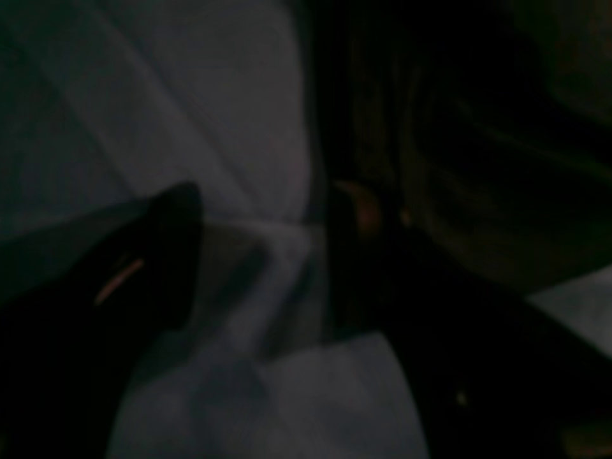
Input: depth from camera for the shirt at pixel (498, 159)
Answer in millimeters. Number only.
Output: 160
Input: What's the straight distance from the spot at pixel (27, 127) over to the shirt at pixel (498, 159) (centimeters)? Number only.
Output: 17.9
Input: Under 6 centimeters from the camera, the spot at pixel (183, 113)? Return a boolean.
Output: False
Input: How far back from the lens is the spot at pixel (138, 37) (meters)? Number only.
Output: 0.108
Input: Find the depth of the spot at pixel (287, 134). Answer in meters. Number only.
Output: 0.130
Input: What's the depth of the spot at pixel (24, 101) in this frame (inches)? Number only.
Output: 3.7
